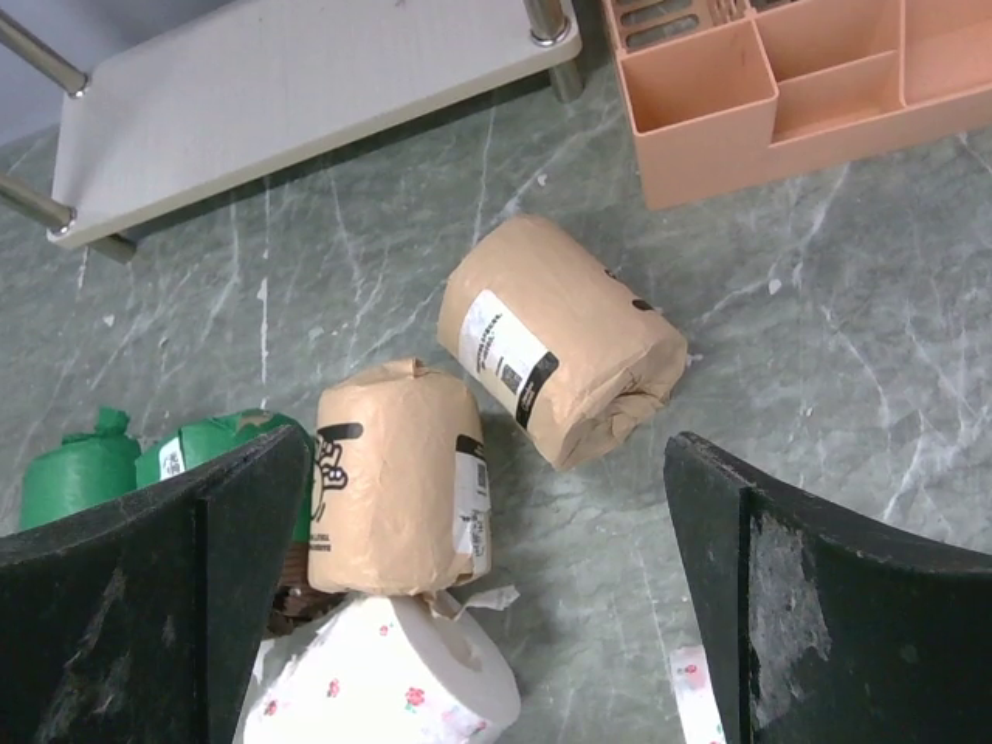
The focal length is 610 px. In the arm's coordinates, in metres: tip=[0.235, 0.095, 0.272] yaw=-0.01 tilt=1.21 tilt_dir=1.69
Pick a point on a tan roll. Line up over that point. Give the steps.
Tan roll: at (574, 352)
Spot straight below the gripper: (634, 513)
Gap right in the image ≈ -0.014 m
Gap up in the image ≈ 0.077 m
Image right, in the arm's axes = (cos(yaw), sin(yaw)) = (cos(-0.01), sin(-0.01)) = (1.000, -0.010)
Image up, in the arm's axes = (-sin(yaw), cos(yaw)) = (0.010, 1.000)
Move = gap right × image right + gap up × image up = -0.014 × (1.000, -0.010) + 0.077 × (0.010, 1.000) = (-0.013, 0.077) m
New position = tip + move = (0.235, 0.095) + (-0.013, 0.077) = (0.222, 0.172) m
Length of the move = √((-0.013)² + 0.077²) = 0.078 m
Lined up before the move (within 0.02 m)? 0.078 ≥ 0.02, so no
